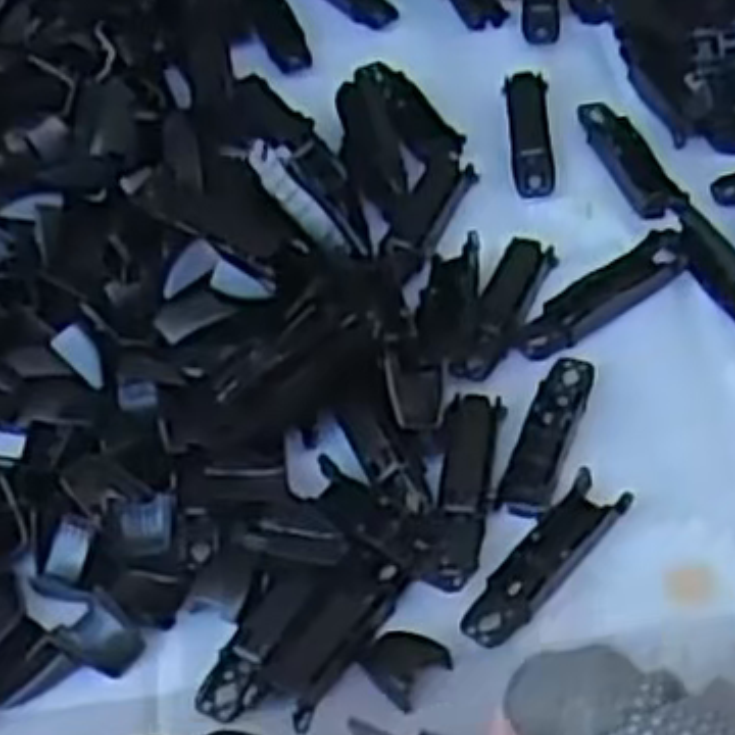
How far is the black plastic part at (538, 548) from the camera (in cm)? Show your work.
Endpoints: (622, 493), (488, 648)
Physical size ≈ 5.9 cm
Apparent size = √((622 − 488)² + (648 − 493)²) = 205 px
Focal length ≈ 1370 px
Depth = focal length × physical size ÷ apparent size = 1370 × 5.9 ÷ 205 = 39.4 cm
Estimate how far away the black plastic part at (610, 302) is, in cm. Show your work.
Endpoints: (519, 349), (680, 244)
Physical size ≈ 6.5 cm
Apparent size = √((680 − 519)² + (349 − 244)²) = 192 px
Depth = focal length × physical size ÷ apparent size = 1370 × 6.5 ÷ 192 = 46.4 cm
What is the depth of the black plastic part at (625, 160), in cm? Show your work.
Endpoints: (581, 104), (665, 216)
Physical size ≈ 5.2 cm
Apparent size = √((665 − 581)² + (216 − 104)²) = 140 px
Depth = focal length × physical size ÷ apparent size = 1370 × 5.2 ÷ 140 = 50.9 cm
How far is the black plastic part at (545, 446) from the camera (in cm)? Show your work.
Endpoints: (574, 357), (516, 515)
Physical size ≈ 5.2 cm
Apparent size = √((574 − 516)² + (515 − 357)²) = 168 px
Depth = focal length × physical size ÷ apparent size = 1370 × 5.2 ÷ 168 = 42.4 cm
